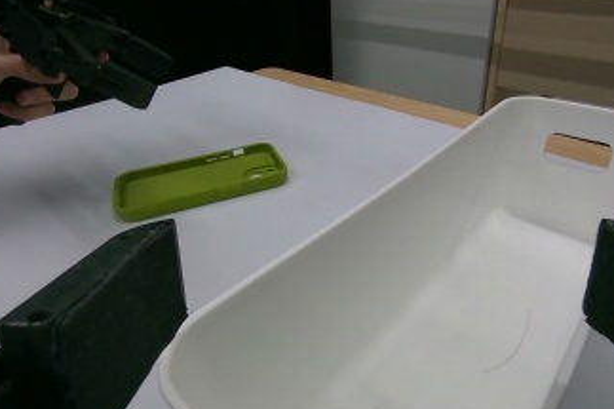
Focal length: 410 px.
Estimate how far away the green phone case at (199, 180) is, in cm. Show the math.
True span ~ 15.2 cm
Opposite edges: (115, 200), (281, 161)
Apparent span = sqrt((281 - 115)**2 + (200 - 161)**2) = 171 px
Distance = focal length * true span / apparent span = 410 * 15.2 / 171 = 36.4 cm
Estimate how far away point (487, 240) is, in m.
0.299
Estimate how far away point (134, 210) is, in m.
0.339
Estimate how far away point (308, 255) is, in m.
0.162
